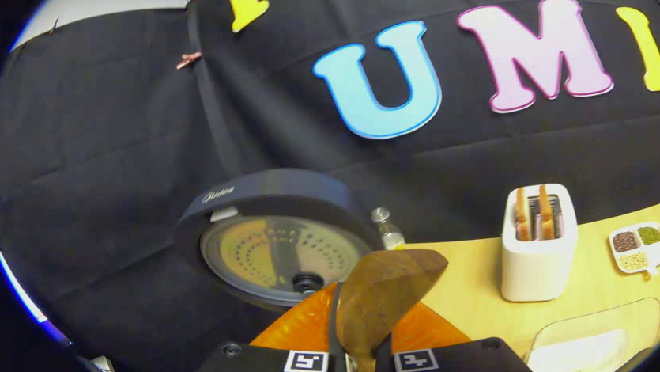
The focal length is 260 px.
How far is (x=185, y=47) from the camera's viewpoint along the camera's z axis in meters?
0.903

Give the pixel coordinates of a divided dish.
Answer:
[636, 248]

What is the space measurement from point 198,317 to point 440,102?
4.069 feet

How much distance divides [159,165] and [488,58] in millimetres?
1199

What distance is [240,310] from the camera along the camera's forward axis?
3.324 ft

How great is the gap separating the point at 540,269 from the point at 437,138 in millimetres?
414

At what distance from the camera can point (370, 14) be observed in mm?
502

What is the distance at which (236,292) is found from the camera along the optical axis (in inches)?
12.14

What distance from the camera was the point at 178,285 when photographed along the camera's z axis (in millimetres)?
831

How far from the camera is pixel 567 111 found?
37.6 centimetres

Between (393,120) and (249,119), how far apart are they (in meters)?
0.548

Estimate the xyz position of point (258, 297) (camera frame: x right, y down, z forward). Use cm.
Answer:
(-10.5, 18.0, 32.0)

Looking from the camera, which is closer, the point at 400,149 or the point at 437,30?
the point at 437,30

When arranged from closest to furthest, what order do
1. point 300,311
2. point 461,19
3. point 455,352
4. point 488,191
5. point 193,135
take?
point 455,352
point 300,311
point 461,19
point 488,191
point 193,135

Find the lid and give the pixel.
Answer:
(280, 252)

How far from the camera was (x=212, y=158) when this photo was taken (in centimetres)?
108.7

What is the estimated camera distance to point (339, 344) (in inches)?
3.27

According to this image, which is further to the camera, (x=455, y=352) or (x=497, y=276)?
(x=497, y=276)

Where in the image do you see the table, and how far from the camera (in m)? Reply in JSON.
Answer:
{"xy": [466, 299], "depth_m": 0.398}

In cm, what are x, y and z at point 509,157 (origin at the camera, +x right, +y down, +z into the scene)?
(42.9, -7.3, 49.8)

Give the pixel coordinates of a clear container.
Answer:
[593, 347]

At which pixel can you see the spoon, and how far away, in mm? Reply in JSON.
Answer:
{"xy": [387, 291], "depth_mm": 79}

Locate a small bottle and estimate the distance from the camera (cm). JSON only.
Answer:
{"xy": [387, 228], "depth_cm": 54.1}
